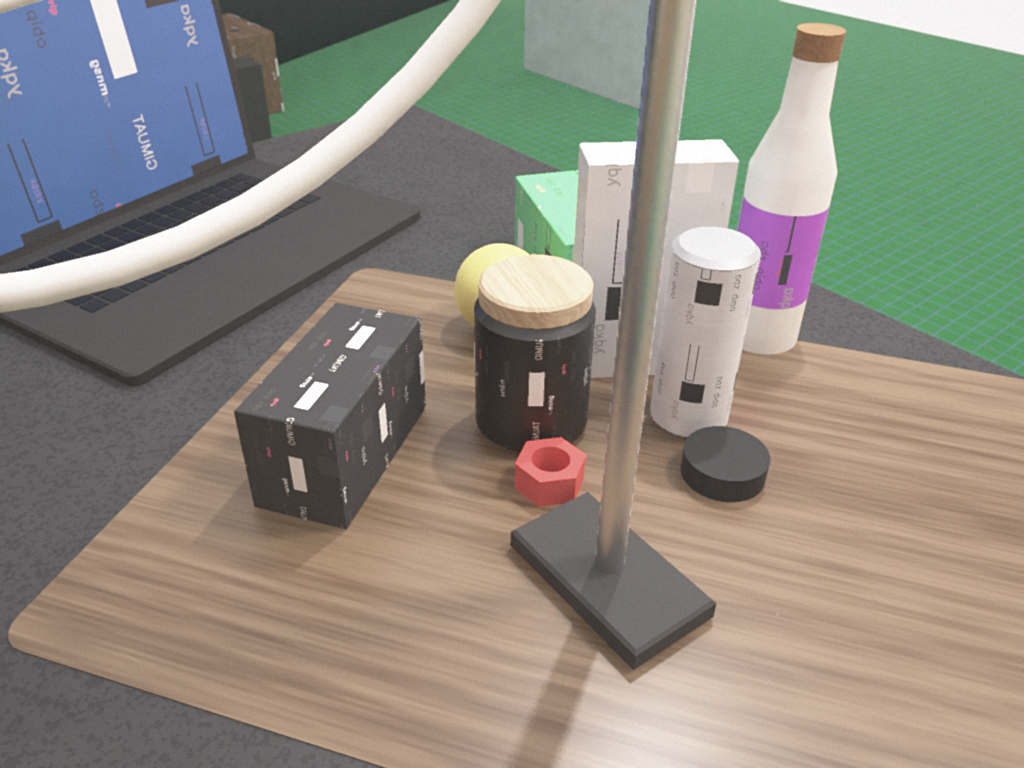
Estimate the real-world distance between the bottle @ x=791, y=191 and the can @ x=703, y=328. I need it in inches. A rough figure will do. 5 inches
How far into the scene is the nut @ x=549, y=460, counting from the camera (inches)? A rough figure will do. 22 inches
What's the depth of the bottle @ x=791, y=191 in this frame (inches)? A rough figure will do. 24 inches
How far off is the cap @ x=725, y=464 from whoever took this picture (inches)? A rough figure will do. 21 inches
